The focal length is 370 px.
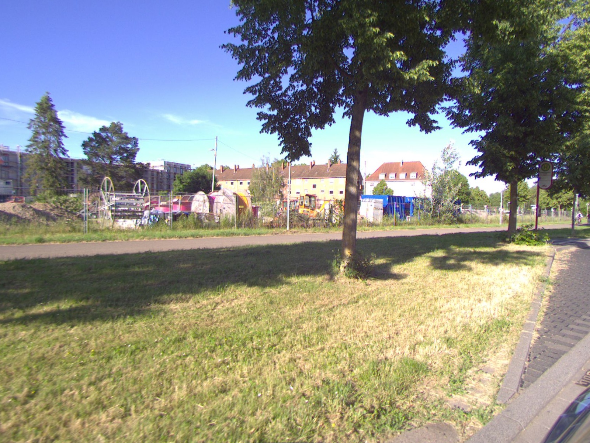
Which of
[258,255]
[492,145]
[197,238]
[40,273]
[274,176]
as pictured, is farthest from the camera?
[274,176]

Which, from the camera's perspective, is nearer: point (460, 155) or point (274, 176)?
point (460, 155)

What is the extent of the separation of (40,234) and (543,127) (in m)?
18.1

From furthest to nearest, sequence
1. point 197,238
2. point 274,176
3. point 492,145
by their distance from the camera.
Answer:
point 274,176
point 197,238
point 492,145

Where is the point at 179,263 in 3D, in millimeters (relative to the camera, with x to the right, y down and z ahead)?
(-2821, 975, 8928)

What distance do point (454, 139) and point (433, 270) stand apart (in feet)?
95.4

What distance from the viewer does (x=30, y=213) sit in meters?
18.3

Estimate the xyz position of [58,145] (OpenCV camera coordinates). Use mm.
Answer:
(-40766, -12544, 62313)

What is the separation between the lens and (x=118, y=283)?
270 inches

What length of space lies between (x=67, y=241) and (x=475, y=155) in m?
15.3

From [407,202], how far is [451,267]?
2521cm

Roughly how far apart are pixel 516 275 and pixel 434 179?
2501 centimetres

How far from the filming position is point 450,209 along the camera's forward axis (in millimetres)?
34035

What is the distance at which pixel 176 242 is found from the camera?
13428mm

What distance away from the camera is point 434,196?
107 feet

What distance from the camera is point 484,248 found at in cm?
1223

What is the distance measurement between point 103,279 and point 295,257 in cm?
469

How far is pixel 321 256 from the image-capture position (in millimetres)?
10390

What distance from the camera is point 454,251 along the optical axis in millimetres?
11753

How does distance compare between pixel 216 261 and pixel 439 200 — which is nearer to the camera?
pixel 216 261

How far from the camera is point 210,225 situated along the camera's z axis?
60.3 ft

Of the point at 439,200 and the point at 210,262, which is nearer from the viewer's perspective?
the point at 210,262

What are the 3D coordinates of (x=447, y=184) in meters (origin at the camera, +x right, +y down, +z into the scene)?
(14.18, -3.37, 34.36)
